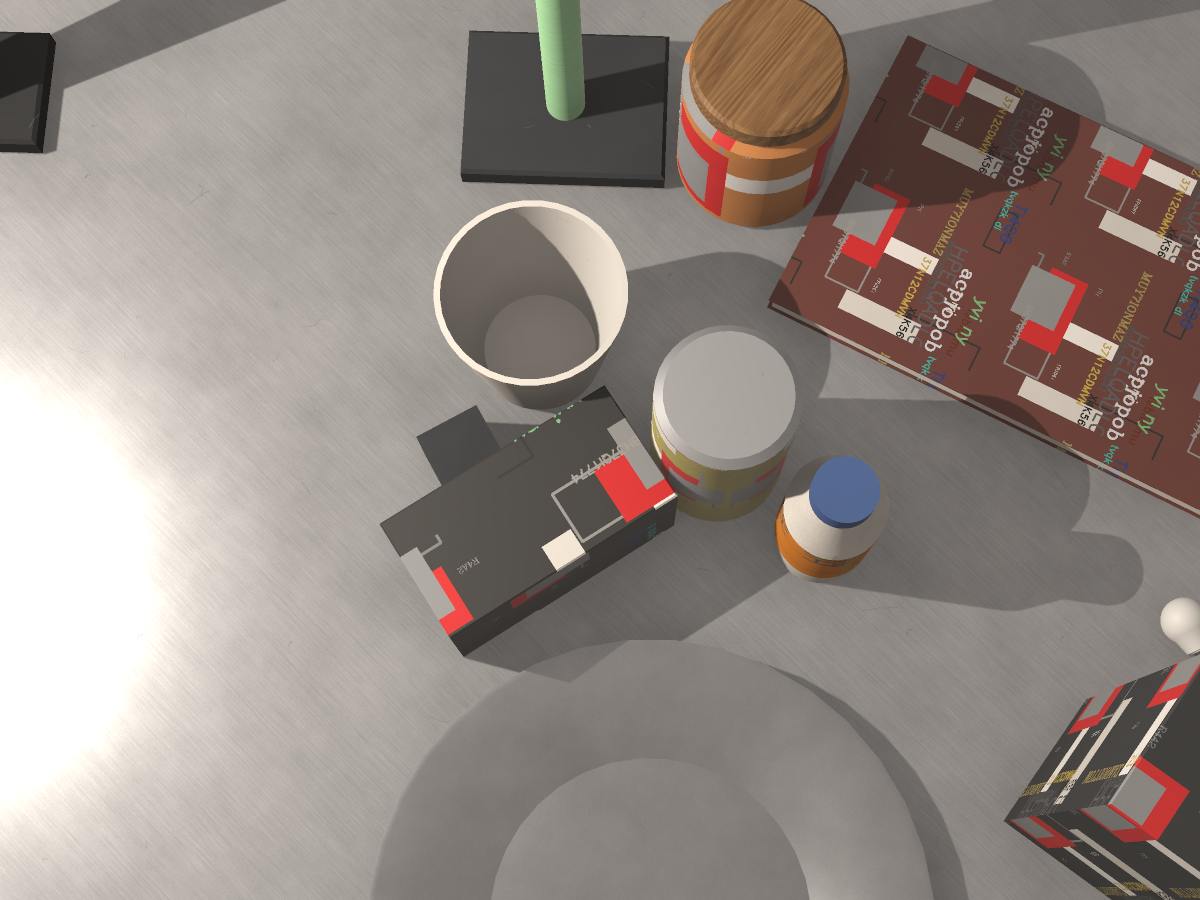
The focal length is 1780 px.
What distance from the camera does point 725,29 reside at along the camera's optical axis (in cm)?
82.5

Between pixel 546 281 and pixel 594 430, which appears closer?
pixel 594 430

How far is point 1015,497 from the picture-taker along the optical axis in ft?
2.912

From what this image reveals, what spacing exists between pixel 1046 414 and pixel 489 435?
0.277 meters

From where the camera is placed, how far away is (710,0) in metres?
0.954

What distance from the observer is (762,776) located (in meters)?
0.850

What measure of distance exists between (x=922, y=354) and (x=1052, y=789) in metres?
0.228

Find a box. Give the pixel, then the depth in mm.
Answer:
(533,521), 815 mm

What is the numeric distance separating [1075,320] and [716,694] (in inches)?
10.33

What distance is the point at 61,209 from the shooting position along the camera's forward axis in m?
0.931

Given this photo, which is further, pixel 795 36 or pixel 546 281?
pixel 546 281

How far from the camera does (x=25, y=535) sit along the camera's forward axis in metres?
0.891

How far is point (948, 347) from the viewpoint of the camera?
893 mm

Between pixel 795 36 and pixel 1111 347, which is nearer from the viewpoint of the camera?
pixel 795 36

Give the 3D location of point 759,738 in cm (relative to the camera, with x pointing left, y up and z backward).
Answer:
(-7.6, -13.8, -85.1)

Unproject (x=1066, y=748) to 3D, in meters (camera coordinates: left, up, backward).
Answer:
(-0.216, -0.138, -0.823)

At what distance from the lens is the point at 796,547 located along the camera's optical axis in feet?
2.710

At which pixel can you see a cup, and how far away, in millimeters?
(532, 300), 911 millimeters

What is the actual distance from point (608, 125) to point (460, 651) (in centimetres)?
28.3
